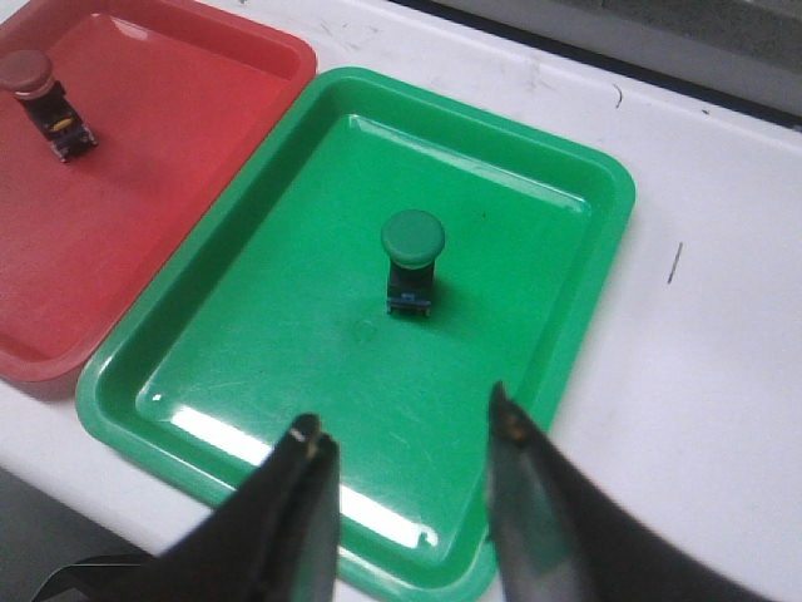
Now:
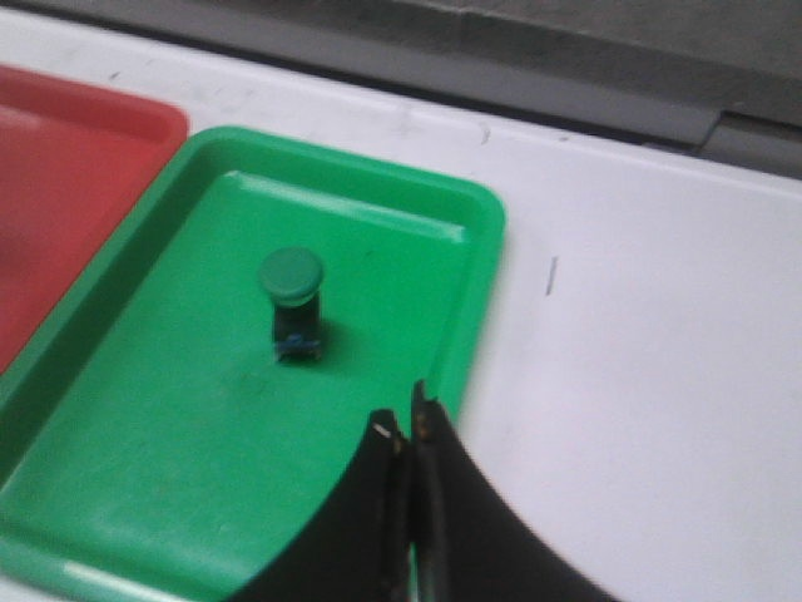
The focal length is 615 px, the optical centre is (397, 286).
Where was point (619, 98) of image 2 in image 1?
[774, 75]
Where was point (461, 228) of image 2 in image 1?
[583, 199]
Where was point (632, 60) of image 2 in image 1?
[798, 38]
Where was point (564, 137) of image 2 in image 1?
[706, 109]
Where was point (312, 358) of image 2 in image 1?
[422, 314]
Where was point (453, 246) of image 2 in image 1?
[572, 217]
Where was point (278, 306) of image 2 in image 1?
[396, 265]
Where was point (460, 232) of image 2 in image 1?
[582, 203]
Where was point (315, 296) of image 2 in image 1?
[433, 262]
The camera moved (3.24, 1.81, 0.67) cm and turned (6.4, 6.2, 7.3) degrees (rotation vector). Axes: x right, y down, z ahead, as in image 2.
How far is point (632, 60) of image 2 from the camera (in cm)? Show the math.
In image 1: (798, 38)
Lens distortion: small
Without the rotation = (798, 38) rotated by (-6.4, -6.2, -7.3) degrees = (669, 87)
Parallax in x = 669 − 632 = 37 px
Pixels from centre = 669 − 397 = 272 px
Depth = (focal length × move right − pixels from centre × move ahead) ÷ parallax = (615 × 3.24 − 272 × 0.67) ÷ 37 = (1992.6 − 182.24) ÷ 37 = 1810.36 ÷ 37 = 48.9 cm
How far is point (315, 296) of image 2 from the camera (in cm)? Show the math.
In image 1: (433, 262)
Lens distortion: small
Without the rotation = (433, 262) rotated by (-6.4, -6.2, -7.3) degrees = (368, 331)
Parallax in x = 368 − 315 = 53 px
Pixels from centre = 368 − 397 = -29 px
Depth = (focal length × move right − pixels from centre × move ahead) ÷ parallax = (615 × 3.24 − (-29) × 0.67) ÷ 53 = (1992.6 − (-19.43)) ÷ 53 = 2012.03 ÷ 53 = 38.0 cm
